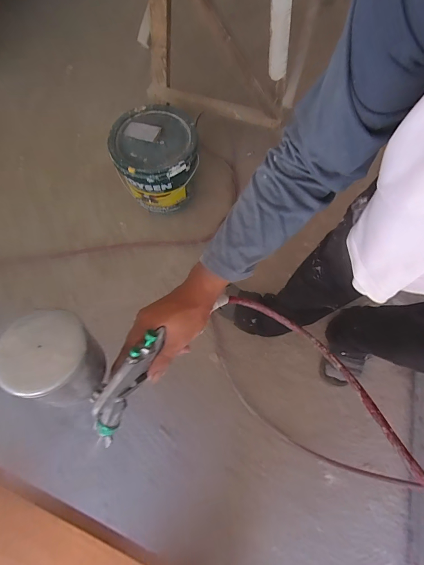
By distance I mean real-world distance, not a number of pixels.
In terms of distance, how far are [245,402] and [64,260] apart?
0.828 meters

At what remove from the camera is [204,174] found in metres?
1.215

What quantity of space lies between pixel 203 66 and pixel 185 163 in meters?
0.697

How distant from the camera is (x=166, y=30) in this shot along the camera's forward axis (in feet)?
3.266

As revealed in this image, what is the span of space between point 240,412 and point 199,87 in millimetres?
1350

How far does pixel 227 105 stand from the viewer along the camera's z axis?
116.2 cm

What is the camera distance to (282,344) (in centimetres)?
113.8

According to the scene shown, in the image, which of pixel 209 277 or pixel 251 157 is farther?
pixel 251 157

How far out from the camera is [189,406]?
41.92 inches

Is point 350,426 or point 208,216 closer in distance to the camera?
point 350,426

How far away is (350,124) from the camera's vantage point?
0.935 ft

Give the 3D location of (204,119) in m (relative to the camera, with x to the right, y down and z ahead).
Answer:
(-0.034, -0.757, 1.313)

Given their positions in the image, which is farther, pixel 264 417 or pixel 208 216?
pixel 208 216

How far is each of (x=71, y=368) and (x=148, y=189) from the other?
907 millimetres

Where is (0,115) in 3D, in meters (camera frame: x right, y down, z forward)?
(-1.052, -0.846, 1.436)

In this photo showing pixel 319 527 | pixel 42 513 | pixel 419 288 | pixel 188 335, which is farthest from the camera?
pixel 319 527

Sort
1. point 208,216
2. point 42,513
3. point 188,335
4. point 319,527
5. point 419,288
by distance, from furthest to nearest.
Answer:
point 208,216 > point 319,527 > point 42,513 > point 188,335 > point 419,288

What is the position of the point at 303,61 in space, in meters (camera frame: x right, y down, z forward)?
(0.336, -0.817, 1.018)

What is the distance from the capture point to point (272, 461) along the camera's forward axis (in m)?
1.042

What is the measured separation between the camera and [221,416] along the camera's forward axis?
42.26 inches

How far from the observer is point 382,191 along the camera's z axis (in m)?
0.261

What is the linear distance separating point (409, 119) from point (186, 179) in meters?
0.951

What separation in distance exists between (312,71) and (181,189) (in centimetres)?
66.0
